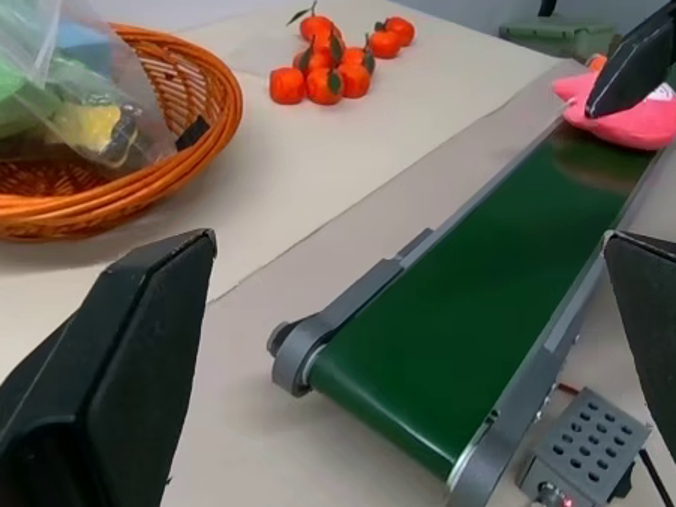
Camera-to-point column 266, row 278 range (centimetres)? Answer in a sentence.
Point column 266, row 278 has a depth from the camera of 40.4 centimeters.
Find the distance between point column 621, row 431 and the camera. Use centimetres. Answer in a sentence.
The distance from the camera to point column 621, row 431 is 29.1 centimeters.
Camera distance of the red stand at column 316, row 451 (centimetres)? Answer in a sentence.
There isn't a red stand in this view.
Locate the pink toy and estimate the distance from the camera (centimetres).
column 643, row 123, 44.2 centimeters
